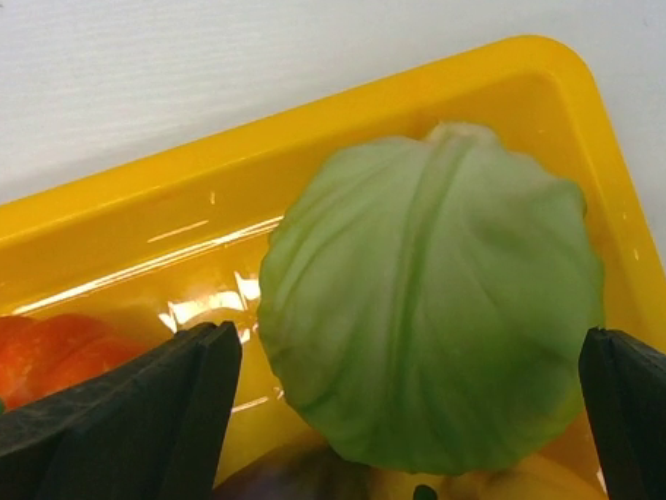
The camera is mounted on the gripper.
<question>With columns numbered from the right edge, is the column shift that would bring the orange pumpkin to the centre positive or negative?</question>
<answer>negative</answer>
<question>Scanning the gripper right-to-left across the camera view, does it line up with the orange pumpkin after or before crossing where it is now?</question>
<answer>after</answer>
